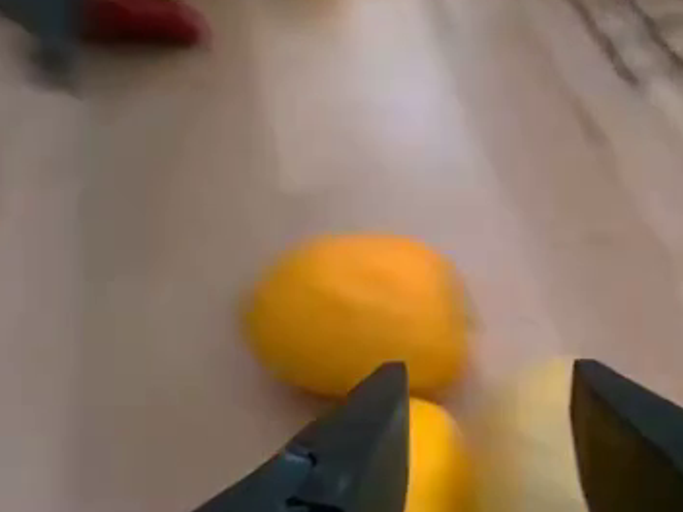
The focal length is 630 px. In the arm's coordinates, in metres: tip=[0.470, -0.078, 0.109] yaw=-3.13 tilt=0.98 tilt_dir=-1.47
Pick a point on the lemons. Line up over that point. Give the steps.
Lemons: pixel (532, 503)
Where the gripper would land: (498, 501)
Offset right in the picture ~ 0.008 m
Offset up in the picture ~ -0.002 m
Picture right, in the arm's axes = (cos(yaw), sin(yaw)) = (cos(-3.13), sin(-3.13)) = (-1.000, -0.012)
Picture up, in the arm's axes = (-sin(yaw), cos(yaw)) = (0.012, -1.000)
Move = offset right * picture right + offset up * picture up = 0.008 * (-1.000, -0.012) + (-0.002) * (0.012, -1.000) = (-0.008, 0.002) m
Goal = tip + move = (0.470, -0.078) + (-0.008, 0.002) = (0.462, -0.076) m
Distance to move = sqrt((-0.008)**2 + 0.002**2) = 0.008 m
Lined up before the move (within 0.02 m)? 0.008 < 0.02, so yes
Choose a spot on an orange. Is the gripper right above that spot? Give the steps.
Orange: pixel (357, 309)
Where the gripper would land: (498, 501)
Offset right in the picture ~ -0.038 m
Offset up in the picture ~ 0.057 m
Picture right, in the arm's axes = (cos(yaw), sin(yaw)) = (cos(-3.13), sin(-3.13)) = (-1.000, -0.012)
Picture up, in the arm's axes = (-sin(yaw), cos(yaw)) = (0.012, -1.000)
Move = offset right * picture right + offset up * picture up = -0.038 * (-1.000, -0.012) + 0.057 * (0.012, -1.000) = (0.039, -0.057) m
Goal = tip + move = (0.470, -0.078) + (0.039, -0.057) = (0.509, -0.135) m
Distance to move = sqrt(0.039**2 + (-0.057)**2) = 0.069 m
Lined up (within 0.02 m)? 0.069 >= 0.02, so no
